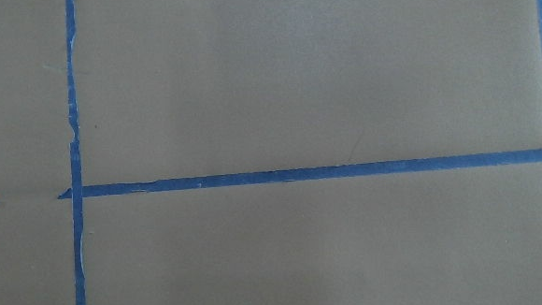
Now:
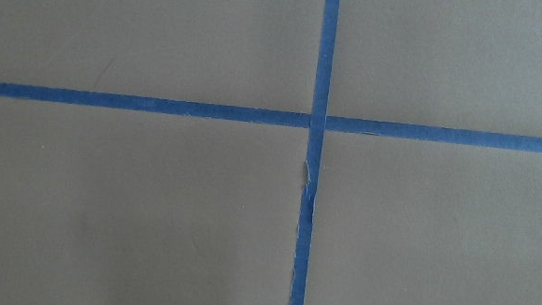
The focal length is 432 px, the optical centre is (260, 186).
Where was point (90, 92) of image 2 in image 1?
[346, 165]
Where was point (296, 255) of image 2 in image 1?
out of view
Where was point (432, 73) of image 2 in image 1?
out of view
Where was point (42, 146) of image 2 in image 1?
[312, 218]
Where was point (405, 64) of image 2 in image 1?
out of view
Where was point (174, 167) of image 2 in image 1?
[434, 217]
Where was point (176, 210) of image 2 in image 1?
[443, 255]
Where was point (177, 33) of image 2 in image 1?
[414, 101]
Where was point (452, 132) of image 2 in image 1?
out of view
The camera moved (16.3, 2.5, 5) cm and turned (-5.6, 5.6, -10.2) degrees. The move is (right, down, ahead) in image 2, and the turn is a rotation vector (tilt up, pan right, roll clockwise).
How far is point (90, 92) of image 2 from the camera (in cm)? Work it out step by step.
Match in image 1: (346, 165)
Lens distortion: small
With the camera's turn undone = (346, 165) rotated by (5.6, -5.6, 10.2) degrees = (310, 135)
Disparity in x = 310 - 90 = 220 px
Pixels from centre = 310 - 260 = 50 px
Depth = (focal length * move right - pixels from centre * move ahead) / disparity = (432 * 16.3 - 50 * 5) / 220 = (7041.6 - 250) / 220 = 6791.6 / 220 = 30.9 cm
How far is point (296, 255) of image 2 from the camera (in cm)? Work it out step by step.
Match in image 1: out of view, so can't triangulate
Depth ≈ 30.9 cm
